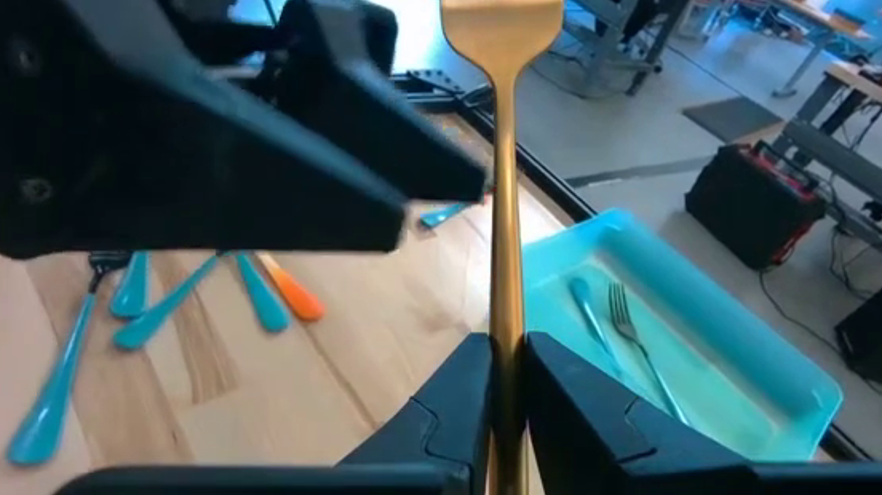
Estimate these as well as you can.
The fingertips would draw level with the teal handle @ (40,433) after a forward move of 0.13 m.
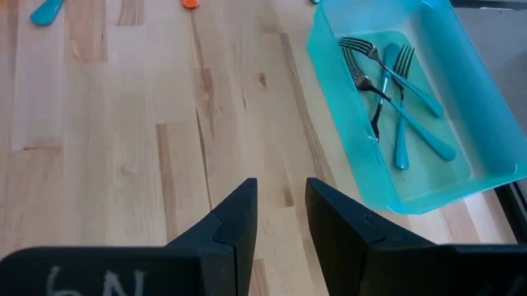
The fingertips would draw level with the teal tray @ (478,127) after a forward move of 0.23 m.
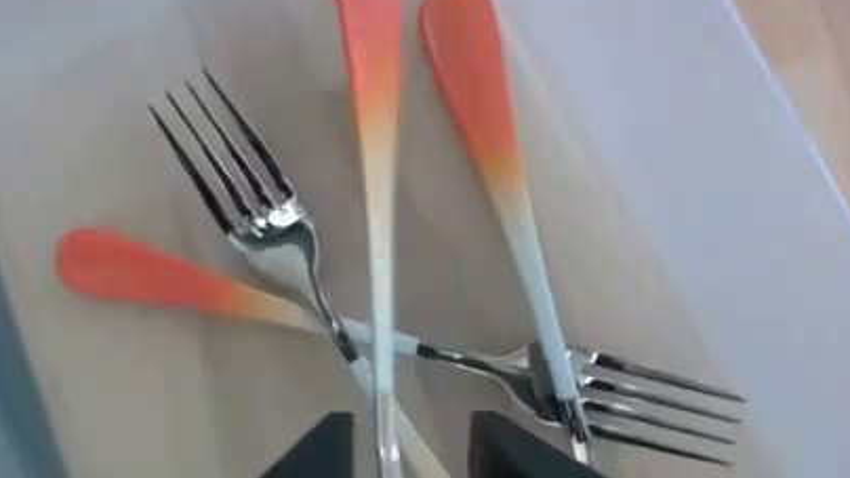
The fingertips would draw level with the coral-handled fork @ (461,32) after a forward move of 0.10 m.
